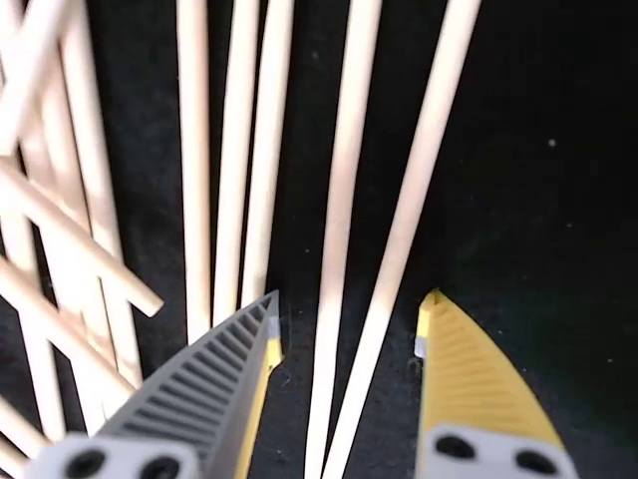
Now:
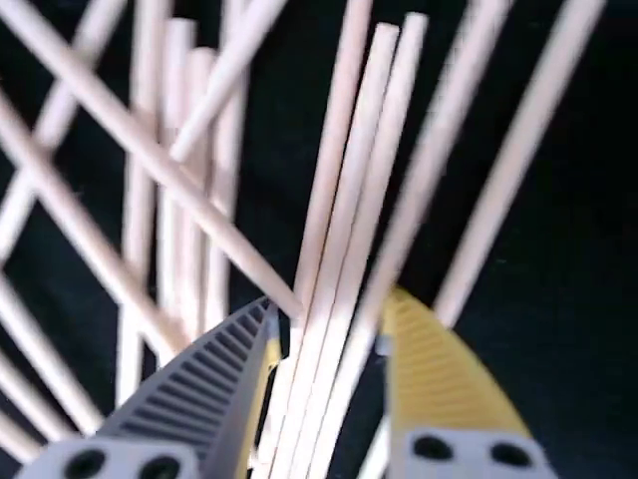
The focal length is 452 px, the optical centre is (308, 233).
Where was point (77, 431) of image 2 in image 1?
hidden
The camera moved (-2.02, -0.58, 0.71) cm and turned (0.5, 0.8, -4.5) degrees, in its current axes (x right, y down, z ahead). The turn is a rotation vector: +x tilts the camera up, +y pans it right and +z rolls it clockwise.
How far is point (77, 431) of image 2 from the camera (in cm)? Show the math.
Match in image 1: hidden, so can't triangulate
Depth ≈ 14.0 cm
